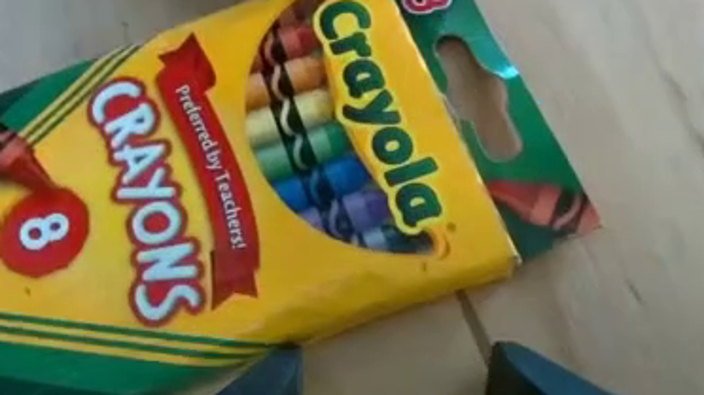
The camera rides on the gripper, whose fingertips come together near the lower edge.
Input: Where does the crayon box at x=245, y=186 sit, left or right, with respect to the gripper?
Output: left
